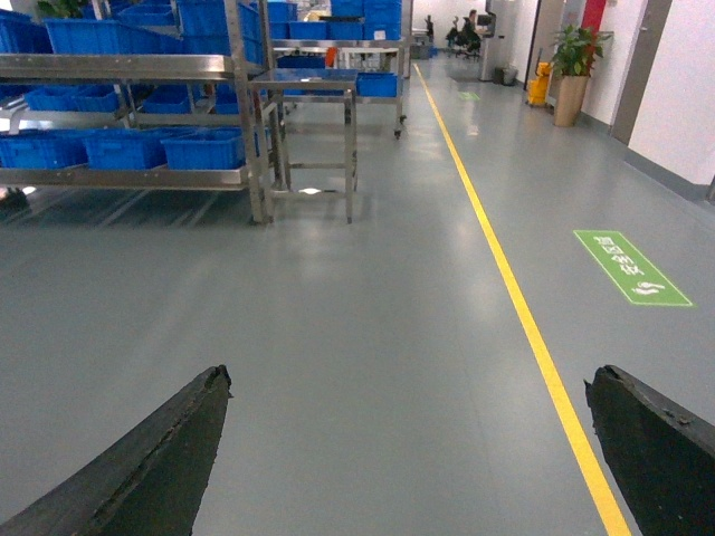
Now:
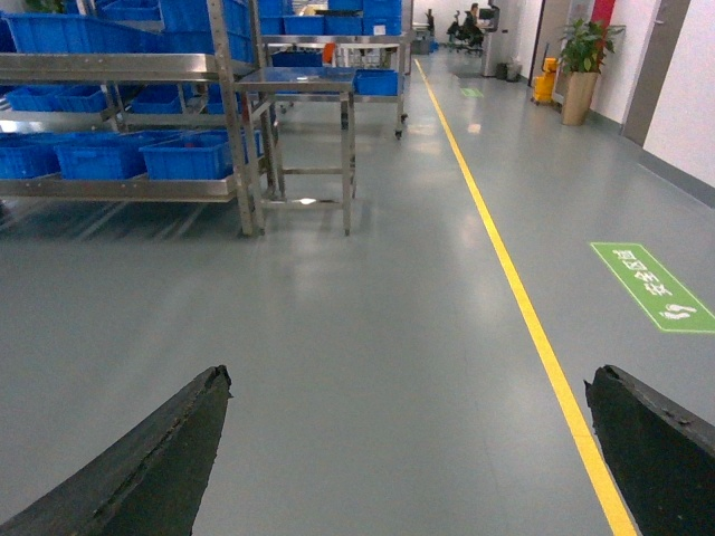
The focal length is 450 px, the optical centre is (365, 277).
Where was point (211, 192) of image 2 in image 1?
[225, 181]
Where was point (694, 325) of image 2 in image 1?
[661, 299]
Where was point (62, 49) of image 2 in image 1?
[94, 51]
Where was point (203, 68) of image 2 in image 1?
[221, 68]
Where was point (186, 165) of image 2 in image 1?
[203, 157]
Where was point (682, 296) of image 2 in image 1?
[652, 275]
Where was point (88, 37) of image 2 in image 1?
[118, 40]
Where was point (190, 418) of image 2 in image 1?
on the gripper
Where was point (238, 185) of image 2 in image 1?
[250, 176]
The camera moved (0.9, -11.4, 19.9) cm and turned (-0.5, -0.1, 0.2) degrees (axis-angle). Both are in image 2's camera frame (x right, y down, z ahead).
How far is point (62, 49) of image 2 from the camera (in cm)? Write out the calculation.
Same point in image 1: (94, 51)
Lens distortion: small
With the camera's turn undone = (94, 51) rotated by (0.5, 0.1, -0.2) degrees = (93, 47)
Disparity in x = 93 - 62 = 31 px
Pixels from centre = 93 - 365 = -272 px
Depth = (focal length * move right - pixels from centre * move ahead) / disparity = (450 * 0.9 - (-272) * 19.9) / 31 = (405 - (-5412.8)) / 31 = 5817.8 / 31 = 187.7 cm
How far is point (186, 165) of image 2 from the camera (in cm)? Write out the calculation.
Same point in image 1: (203, 157)
Lens distortion: small
With the camera's turn undone = (203, 157) rotated by (0.5, 0.1, -0.2) degrees = (203, 153)
Disparity in x = 203 - 186 = 17 px
Pixels from centre = 203 - 365 = -162 px
Depth = (focal length * move right - pixels from centre * move ahead) / disparity = (450 * 0.9 - (-162) * 19.9) / 17 = (405 - (-3223.8)) / 17 = 3628.8 / 17 = 213.5 cm
